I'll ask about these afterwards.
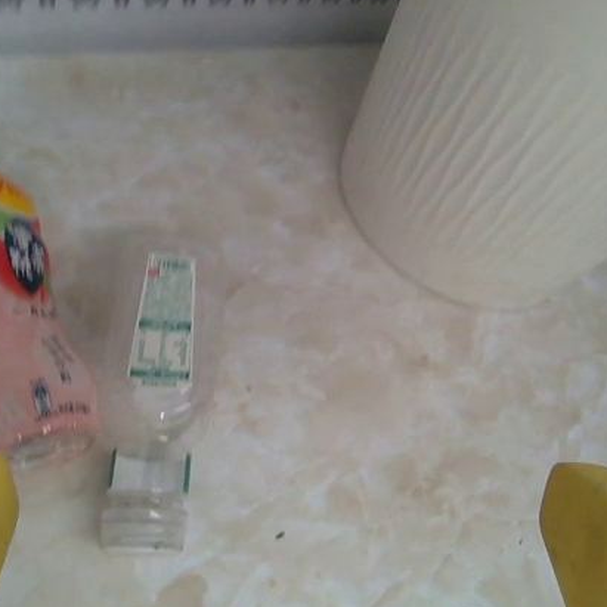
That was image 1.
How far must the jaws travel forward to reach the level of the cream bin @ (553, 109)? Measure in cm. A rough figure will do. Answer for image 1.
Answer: 23 cm
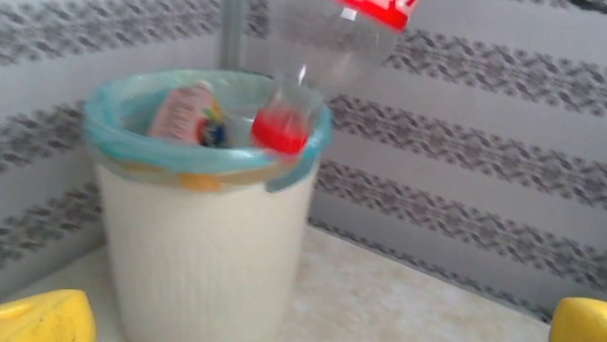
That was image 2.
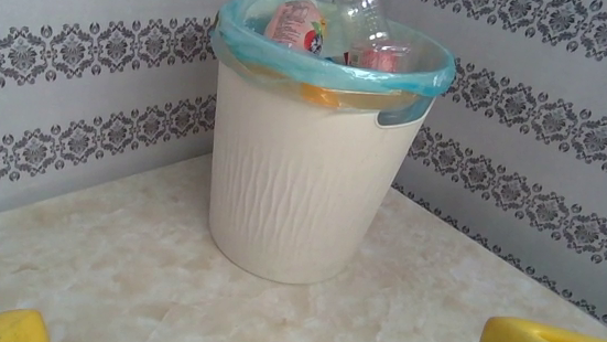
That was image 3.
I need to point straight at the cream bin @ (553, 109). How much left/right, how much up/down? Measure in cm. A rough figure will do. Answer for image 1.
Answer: right: 14 cm; up: 2 cm
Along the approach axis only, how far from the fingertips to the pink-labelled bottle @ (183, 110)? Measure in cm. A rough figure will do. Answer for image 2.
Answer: 41 cm
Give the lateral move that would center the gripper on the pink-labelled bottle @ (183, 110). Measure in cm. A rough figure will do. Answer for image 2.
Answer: left: 15 cm
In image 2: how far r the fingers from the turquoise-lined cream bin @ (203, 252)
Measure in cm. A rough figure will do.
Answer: 39 cm
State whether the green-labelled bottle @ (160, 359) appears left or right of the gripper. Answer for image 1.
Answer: left
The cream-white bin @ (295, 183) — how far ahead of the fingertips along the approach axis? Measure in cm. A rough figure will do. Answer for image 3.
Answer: 34 cm
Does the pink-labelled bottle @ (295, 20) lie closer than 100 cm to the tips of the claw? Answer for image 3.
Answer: yes
